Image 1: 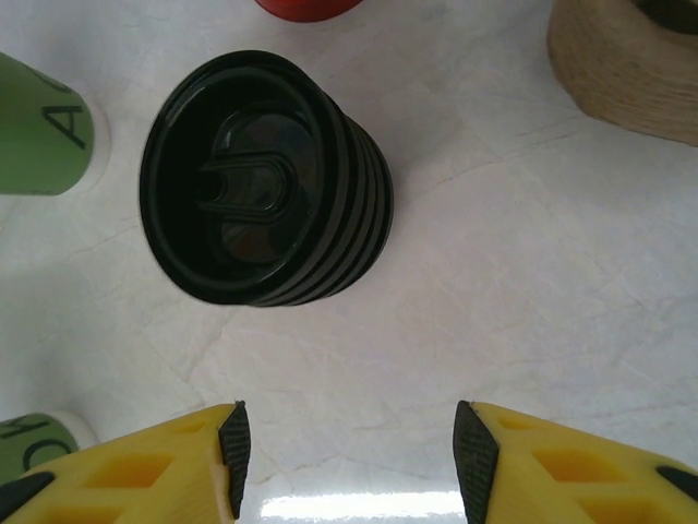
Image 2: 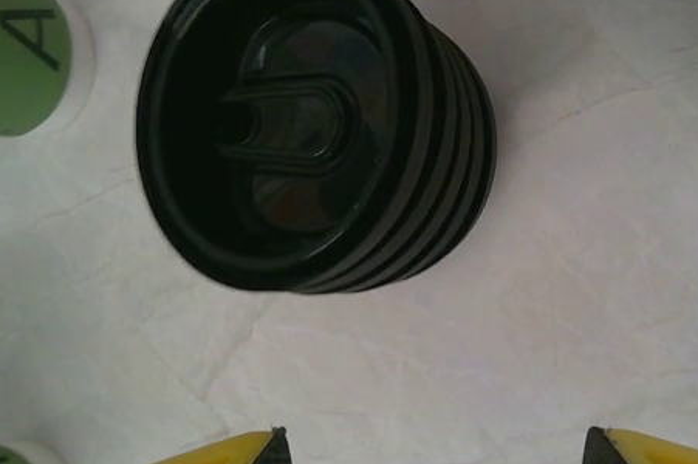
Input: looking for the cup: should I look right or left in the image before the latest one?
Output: Left.
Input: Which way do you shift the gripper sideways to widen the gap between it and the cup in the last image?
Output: Right.
